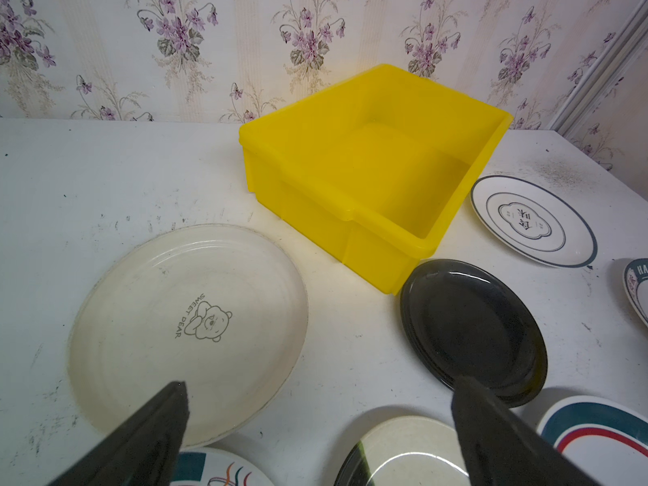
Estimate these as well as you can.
- Of the cream bear plate at [196, 312] and the black plate at [469, 325], which one is farther from the gripper's fingertips?
- The black plate.
- Which direction, right or left, takes the gripper farther from the yellow plastic bin at [366, 160]?
- Left.
- Look at the cream bear plate at [196, 312]: is the green-rimmed plate at [609, 441] to its left or its right in the photo?
- Right.
